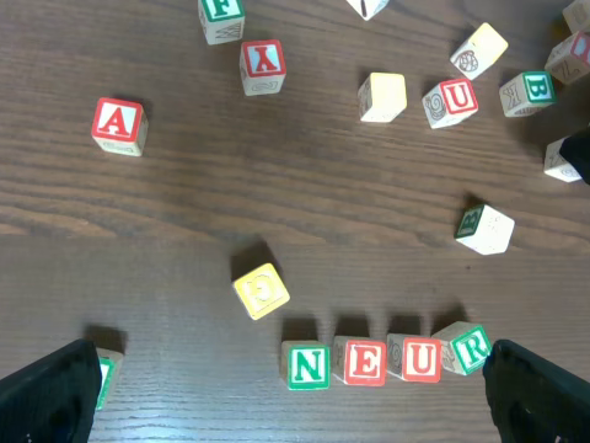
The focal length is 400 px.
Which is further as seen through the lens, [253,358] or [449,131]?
[449,131]

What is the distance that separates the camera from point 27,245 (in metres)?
0.28

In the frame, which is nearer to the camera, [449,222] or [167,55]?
[167,55]

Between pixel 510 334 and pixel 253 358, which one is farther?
pixel 510 334

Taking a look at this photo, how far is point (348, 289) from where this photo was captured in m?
0.32

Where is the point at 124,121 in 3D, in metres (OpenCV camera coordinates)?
(-0.119, -0.070, 0.276)

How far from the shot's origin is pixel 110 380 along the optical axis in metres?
0.26

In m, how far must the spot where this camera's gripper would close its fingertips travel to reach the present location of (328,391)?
0.23

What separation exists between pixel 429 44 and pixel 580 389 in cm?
37.2

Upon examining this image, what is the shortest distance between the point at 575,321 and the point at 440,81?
251mm

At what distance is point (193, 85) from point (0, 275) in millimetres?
199

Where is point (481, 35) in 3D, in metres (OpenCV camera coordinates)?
(0.164, -0.164, 0.352)

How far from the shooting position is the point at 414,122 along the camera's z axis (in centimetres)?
36.0

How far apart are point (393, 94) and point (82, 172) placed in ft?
0.82

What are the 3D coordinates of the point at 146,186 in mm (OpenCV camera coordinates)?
(-113, -27, 303)

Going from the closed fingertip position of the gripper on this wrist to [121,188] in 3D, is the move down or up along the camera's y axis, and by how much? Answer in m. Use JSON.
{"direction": "up", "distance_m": 0.058}

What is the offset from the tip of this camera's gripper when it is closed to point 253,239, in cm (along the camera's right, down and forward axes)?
(-3.0, -2.0, 21.8)

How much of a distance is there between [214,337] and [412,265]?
0.562 feet

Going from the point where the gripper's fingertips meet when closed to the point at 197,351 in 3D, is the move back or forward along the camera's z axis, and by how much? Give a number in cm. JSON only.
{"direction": "forward", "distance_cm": 19.6}

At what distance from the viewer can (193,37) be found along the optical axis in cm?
33.0

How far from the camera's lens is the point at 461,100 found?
0.34 meters

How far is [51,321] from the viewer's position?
275mm

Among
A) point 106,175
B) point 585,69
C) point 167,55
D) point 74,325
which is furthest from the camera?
point 585,69

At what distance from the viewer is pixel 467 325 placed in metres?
0.32

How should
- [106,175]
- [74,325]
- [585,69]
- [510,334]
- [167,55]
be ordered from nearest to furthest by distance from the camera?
1. [74,325]
2. [106,175]
3. [167,55]
4. [510,334]
5. [585,69]

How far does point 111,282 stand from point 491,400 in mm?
265

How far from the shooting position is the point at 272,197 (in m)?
0.32
